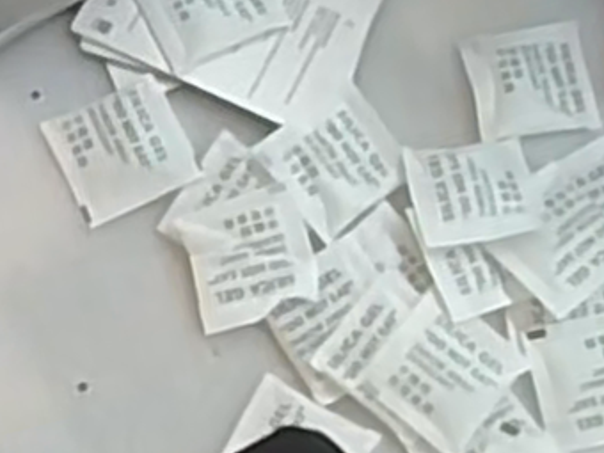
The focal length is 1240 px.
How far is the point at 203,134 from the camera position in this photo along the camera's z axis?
0.41 meters

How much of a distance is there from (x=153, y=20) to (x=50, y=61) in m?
0.04

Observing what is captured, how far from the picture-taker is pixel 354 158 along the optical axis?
0.41 m

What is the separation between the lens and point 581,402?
396 mm

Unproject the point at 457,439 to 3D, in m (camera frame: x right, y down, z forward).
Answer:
(0.048, 0.066, 0.384)

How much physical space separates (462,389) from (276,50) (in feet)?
0.42

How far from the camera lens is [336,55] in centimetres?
42.0

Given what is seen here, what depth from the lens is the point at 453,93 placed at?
0.42 metres

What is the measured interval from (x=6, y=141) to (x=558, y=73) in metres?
0.19

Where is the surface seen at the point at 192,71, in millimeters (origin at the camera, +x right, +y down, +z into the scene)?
(-36, -51, 413)

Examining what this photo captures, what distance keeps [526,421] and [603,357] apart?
3.3 cm

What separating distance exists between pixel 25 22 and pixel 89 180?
0.191 ft

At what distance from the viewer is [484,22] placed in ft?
1.43

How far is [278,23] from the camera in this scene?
421 mm

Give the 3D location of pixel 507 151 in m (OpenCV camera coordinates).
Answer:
(0.068, -0.025, 0.416)

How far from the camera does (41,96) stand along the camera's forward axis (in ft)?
1.36

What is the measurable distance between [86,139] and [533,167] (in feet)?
0.49

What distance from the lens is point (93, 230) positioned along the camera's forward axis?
0.40m
